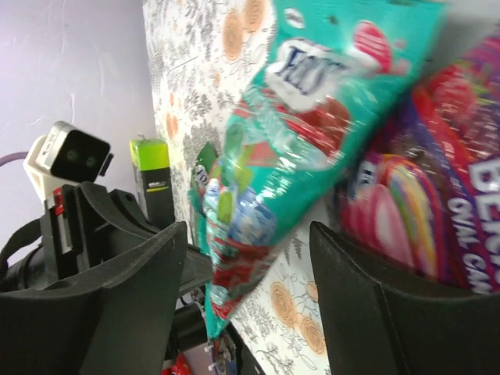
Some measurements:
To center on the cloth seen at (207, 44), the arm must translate left.
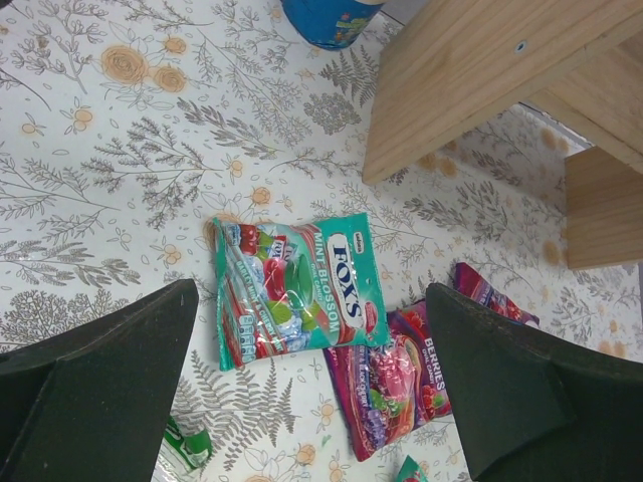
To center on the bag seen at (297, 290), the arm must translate left.
